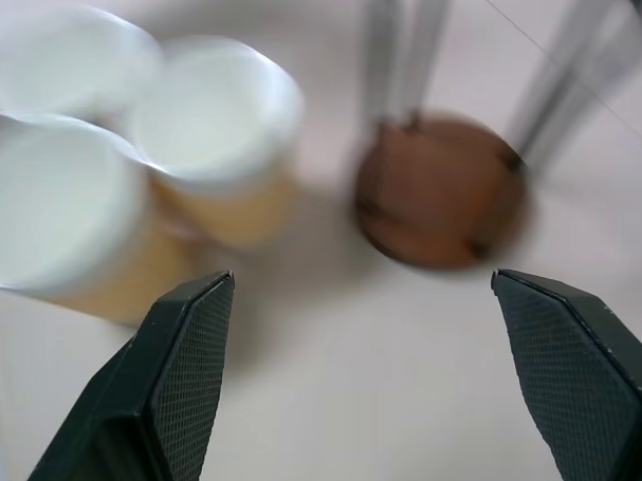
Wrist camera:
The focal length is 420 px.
Distance from pixel x=130, y=219 to pixel x=273, y=96 in cm?
Answer:
roughly 8.0 centimetres
I'm wondering how far pixel x=156, y=316 is from pixel x=413, y=259. [cm]
Answer:
roughly 17.5 centimetres
Find the distance between pixel x=156, y=316 and the camera. [cm]
Answer:
roughly 7.2 centimetres
What distance separates pixel x=413, y=259 from the camera in cm?
Answer:
roughly 22.8 centimetres
Does pixel x=273, y=96 fall at a range of less than 11 centimetres from the camera? (Y/N)
Answer:
N
Is the separation between pixel x=130, y=219 and the camera under 6.6 centimetres? (Y/N)
Answer:
N
Need depth of pixel x=189, y=295 from the camera. [cm]
Answer:
roughly 7.8 centimetres
Find the distance between pixel x=397, y=256 and pixel x=321, y=300. [cm]
Answer:
roughly 4.8 centimetres
